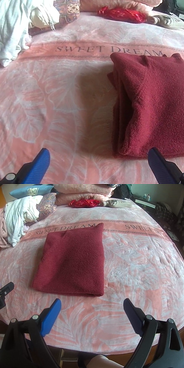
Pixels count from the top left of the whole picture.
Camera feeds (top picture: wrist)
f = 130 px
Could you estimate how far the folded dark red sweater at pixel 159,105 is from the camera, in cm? 22.7
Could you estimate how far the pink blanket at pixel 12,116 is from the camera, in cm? 29.1
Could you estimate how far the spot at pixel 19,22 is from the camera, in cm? 41.1
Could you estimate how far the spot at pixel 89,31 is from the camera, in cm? 57.3
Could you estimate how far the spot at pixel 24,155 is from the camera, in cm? 22.5
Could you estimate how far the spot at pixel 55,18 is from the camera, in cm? 49.0
